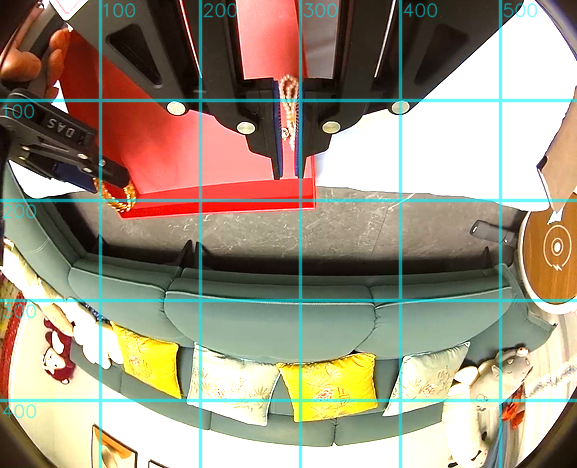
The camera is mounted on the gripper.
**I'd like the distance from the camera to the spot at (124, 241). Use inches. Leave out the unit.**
39.3

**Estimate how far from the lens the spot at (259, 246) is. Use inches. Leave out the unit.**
36.4

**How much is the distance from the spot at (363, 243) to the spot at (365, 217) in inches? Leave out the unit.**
5.6

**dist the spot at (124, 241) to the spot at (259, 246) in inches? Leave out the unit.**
31.0

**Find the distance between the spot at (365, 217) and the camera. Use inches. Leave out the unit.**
30.4

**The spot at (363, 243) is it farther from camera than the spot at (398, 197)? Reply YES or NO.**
YES

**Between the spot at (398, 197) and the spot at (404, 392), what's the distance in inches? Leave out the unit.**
35.7

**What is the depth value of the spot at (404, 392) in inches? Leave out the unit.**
28.5

